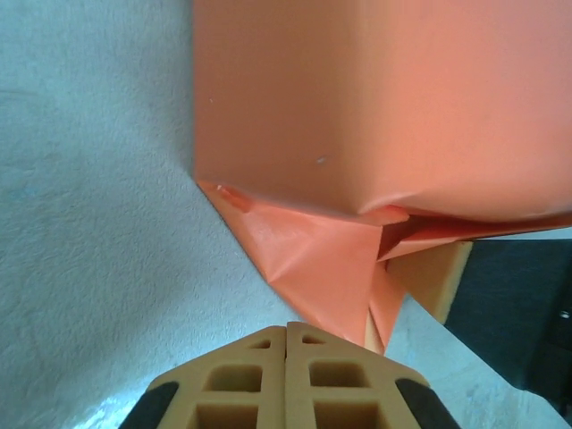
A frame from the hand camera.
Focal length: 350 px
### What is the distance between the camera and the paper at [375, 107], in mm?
Roughly 57 mm.

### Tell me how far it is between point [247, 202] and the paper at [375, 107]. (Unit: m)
Close to 0.068 m.

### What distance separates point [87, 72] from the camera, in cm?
The depth is 9.5 cm.

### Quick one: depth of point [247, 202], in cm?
Estimated at 11.8 cm.

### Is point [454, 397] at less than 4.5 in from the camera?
nope

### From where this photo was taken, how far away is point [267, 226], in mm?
Maybe 124 mm.

